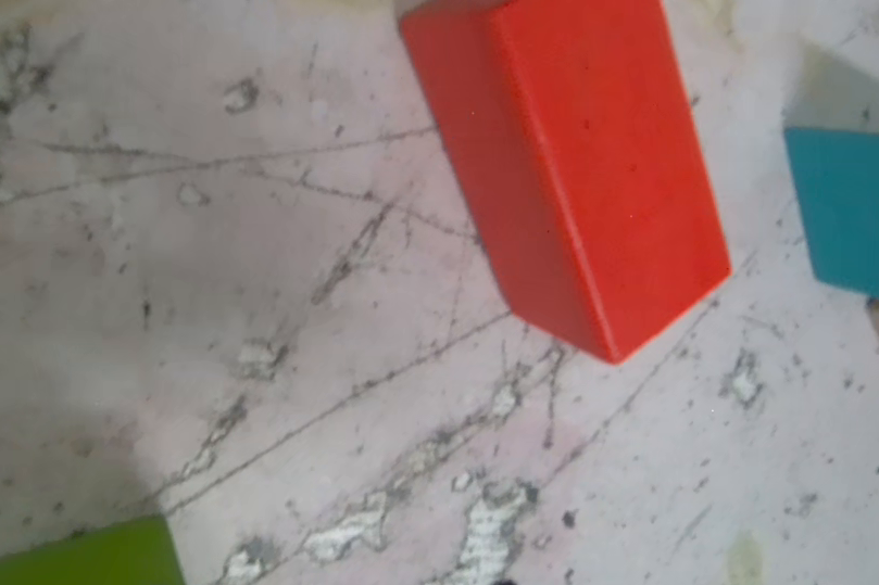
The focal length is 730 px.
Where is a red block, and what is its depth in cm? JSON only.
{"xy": [544, 62], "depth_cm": 10.6}
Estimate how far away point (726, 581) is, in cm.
18.8
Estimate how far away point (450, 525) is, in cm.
15.1
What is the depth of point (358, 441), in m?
0.139
